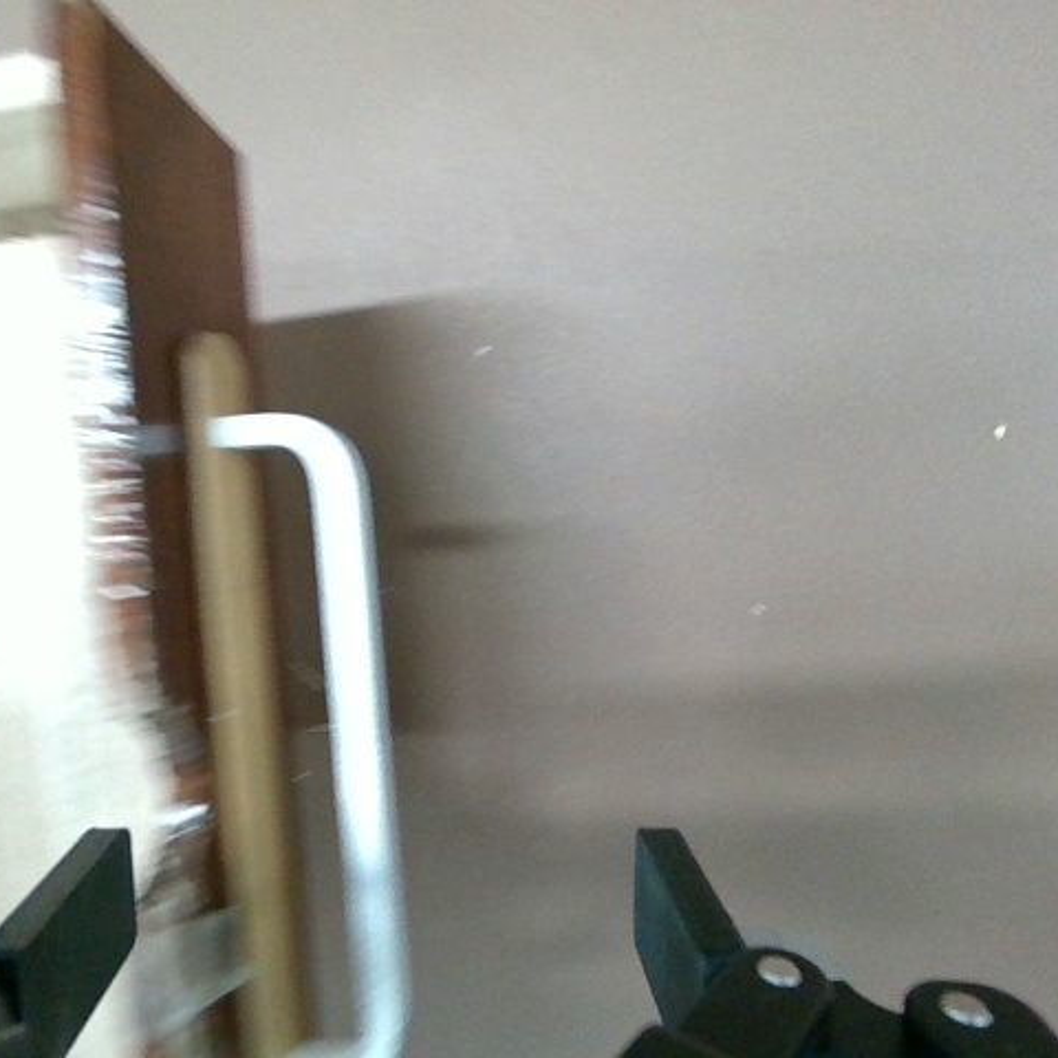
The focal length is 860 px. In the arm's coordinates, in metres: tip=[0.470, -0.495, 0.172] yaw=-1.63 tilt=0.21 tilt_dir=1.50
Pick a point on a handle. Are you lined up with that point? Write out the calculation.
Handle: at (378, 882)
Where the gripper would land: (507, 657)
Error right in the image ~ -0.013 m
Error up in the image ~ -0.024 m
Image right, in the arm's axes = (cos(yaw), sin(yaw)) = (cos(-1.63), sin(-1.63)) = (-0.059, -0.998)
Image up, in the arm's axes = (-sin(yaw), cos(yaw)) = (0.998, -0.059)
Move = error right * image right + error up * image up = -0.013 * (-0.059, -0.998) + (-0.024) * (0.998, -0.059) = (-0.023, 0.014) m
New position = tip + move = (0.470, -0.495) + (-0.023, 0.014) = (0.447, -0.481) m
Distance to move = sqrt((-0.023)**2 + 0.014**2) = 0.027 m
Lined up (within 0.02 m)? 0.027 >= 0.02, so no
